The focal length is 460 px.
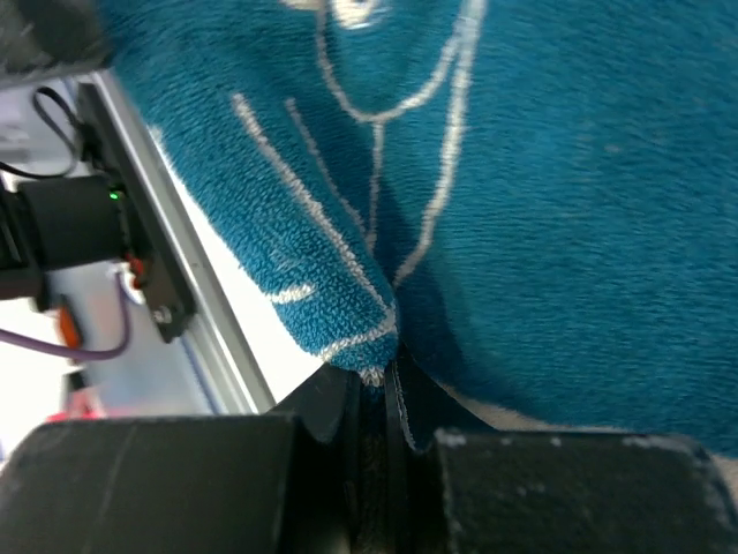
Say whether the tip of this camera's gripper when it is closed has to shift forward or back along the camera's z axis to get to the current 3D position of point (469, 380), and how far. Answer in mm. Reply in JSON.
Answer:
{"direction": "back", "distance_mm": 30}

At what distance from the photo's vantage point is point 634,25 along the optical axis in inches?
3.11

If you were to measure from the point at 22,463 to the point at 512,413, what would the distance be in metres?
0.102

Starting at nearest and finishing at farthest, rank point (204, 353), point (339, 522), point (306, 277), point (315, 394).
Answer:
point (339, 522), point (315, 394), point (306, 277), point (204, 353)

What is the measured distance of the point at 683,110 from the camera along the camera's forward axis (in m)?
0.077

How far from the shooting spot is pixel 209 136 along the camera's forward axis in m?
0.119

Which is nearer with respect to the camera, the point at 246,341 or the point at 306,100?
the point at 306,100

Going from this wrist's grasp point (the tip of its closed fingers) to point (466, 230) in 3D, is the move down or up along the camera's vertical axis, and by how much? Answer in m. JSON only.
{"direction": "up", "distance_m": 0.031}

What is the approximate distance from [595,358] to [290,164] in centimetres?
8.6

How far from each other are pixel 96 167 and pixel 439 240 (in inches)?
13.31

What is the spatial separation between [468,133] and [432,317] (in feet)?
0.157

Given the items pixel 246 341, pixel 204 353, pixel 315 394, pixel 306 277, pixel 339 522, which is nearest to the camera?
pixel 339 522

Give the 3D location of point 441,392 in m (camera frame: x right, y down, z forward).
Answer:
(0.013, 0.022, 0.091)

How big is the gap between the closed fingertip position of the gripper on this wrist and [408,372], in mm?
47

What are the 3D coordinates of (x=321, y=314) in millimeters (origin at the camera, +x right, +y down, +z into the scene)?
(-14, 7, 109)

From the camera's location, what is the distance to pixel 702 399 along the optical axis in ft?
0.278

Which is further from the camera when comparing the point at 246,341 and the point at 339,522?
the point at 246,341

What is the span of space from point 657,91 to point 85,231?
33.1cm

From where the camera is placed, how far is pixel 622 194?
86 mm

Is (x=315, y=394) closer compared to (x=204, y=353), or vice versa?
(x=315, y=394)

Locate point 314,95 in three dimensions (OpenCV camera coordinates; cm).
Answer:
(-1.8, -5.4, 12.9)

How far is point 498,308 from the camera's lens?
0.108 m

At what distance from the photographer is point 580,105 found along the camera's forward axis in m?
0.087

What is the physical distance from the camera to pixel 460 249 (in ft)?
0.369

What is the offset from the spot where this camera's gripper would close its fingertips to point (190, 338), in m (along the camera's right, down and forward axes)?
(-0.134, 0.021, 0.177)

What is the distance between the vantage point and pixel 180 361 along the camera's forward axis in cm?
35.4
